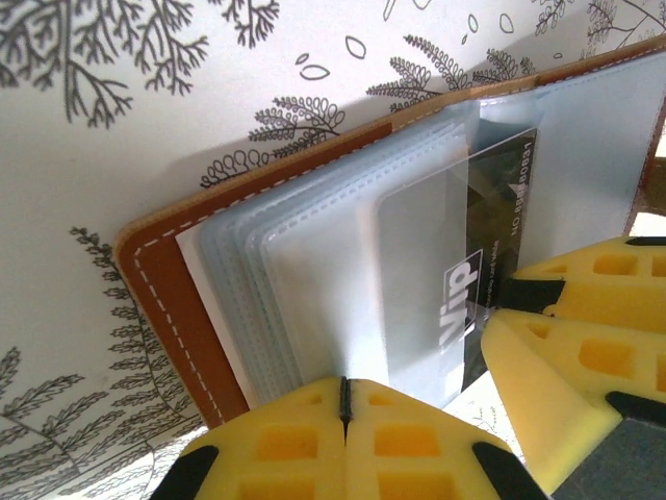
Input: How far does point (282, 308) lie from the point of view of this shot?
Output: 7.4 cm
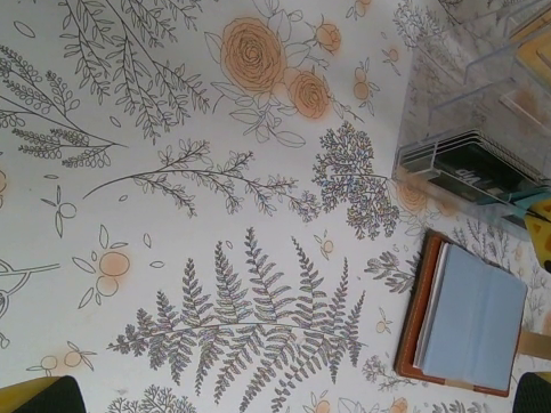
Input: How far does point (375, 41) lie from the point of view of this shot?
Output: 29.6 cm
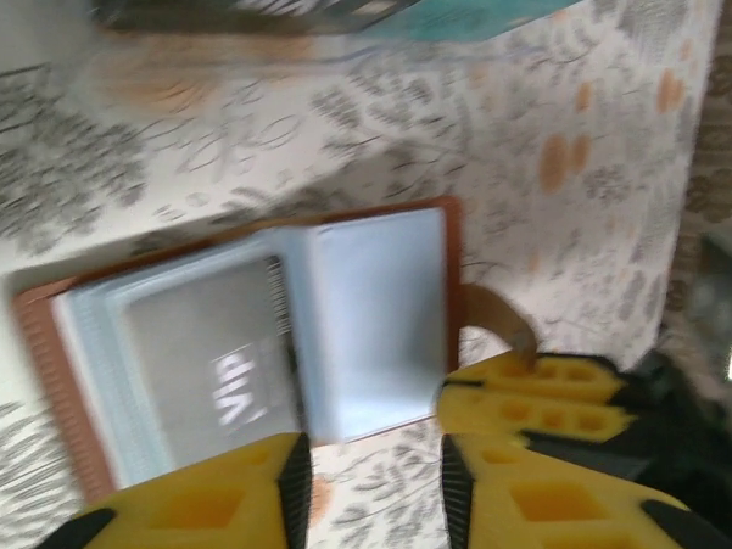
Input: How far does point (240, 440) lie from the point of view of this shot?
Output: 17.3 cm
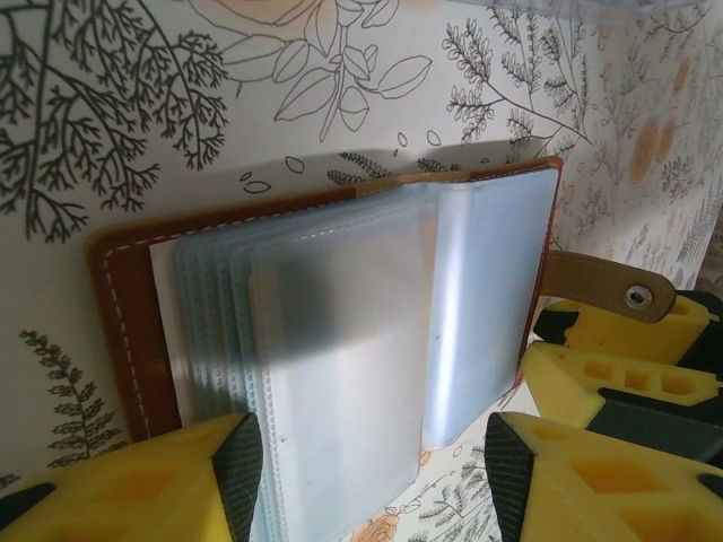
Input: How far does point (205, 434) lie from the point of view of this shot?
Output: 8.0 cm
